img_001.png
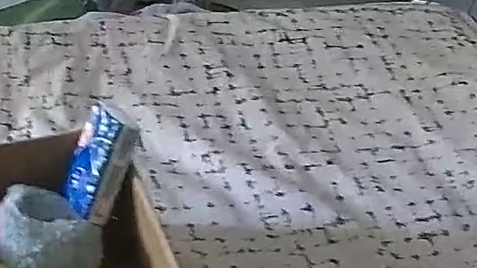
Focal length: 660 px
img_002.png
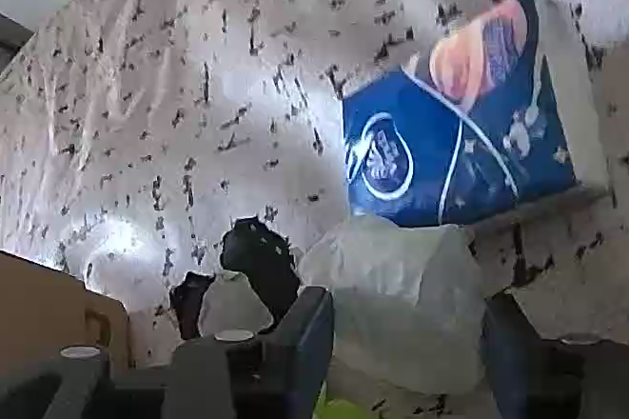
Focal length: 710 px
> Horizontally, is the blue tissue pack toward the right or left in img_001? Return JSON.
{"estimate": "left"}
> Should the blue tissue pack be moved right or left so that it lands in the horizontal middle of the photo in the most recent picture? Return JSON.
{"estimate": "left"}
